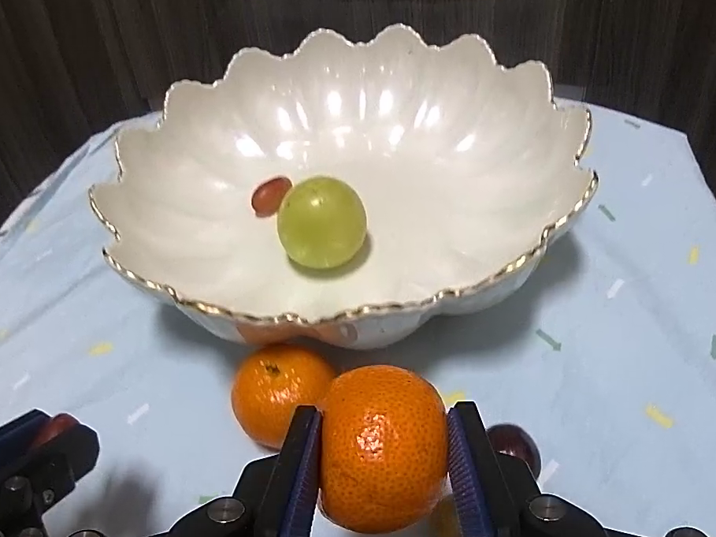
Edge to edge, the green grape spans 46 millimeters.
Taking depth into account, the blue cloth at (637, 357) and the green grape at (322, 225) are 172 millimeters apart.
